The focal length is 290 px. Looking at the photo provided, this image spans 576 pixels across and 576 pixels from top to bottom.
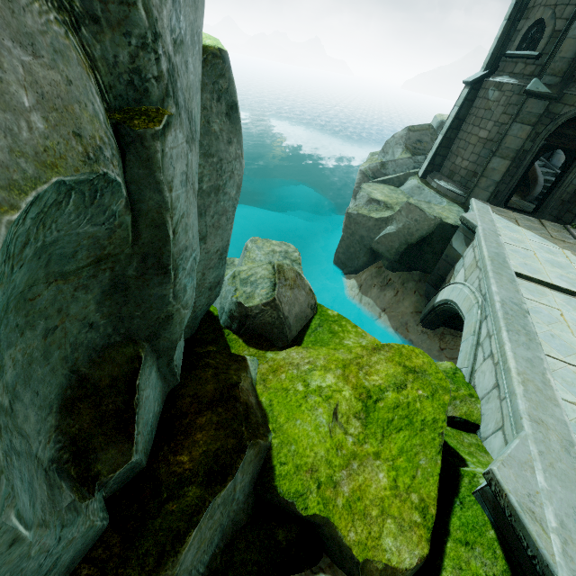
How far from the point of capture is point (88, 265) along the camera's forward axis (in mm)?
1746

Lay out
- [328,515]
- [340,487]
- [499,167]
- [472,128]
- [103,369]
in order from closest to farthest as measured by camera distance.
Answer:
[103,369]
[328,515]
[340,487]
[499,167]
[472,128]

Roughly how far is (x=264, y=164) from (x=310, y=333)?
192 feet

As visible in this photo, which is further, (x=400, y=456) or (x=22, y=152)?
(x=400, y=456)

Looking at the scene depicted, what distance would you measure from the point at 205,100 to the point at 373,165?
53.3 feet

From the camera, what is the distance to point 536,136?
10.7 meters

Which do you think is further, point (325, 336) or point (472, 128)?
point (472, 128)

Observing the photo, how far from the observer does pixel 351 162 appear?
2803 inches

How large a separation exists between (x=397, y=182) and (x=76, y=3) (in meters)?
16.9

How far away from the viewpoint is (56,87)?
1.08m

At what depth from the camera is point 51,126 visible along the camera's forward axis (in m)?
1.06

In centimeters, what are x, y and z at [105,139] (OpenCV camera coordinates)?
(-87, -70, 137)

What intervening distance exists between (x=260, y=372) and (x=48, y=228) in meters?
3.63

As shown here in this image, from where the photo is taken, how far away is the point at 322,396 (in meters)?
4.04

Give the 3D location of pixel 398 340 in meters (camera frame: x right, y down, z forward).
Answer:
(4.68, 2.24, 12.23)

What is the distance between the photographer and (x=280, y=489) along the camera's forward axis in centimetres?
319

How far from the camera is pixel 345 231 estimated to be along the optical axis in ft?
49.1

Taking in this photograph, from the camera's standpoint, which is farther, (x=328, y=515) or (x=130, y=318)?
(x=328, y=515)

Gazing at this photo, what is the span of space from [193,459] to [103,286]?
6.20ft

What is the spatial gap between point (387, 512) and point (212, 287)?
13.1 ft

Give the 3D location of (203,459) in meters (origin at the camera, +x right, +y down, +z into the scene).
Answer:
(-0.82, 1.67, 2.80)

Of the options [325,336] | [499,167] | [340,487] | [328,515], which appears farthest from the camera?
[499,167]

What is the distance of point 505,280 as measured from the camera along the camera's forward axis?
6.97 metres
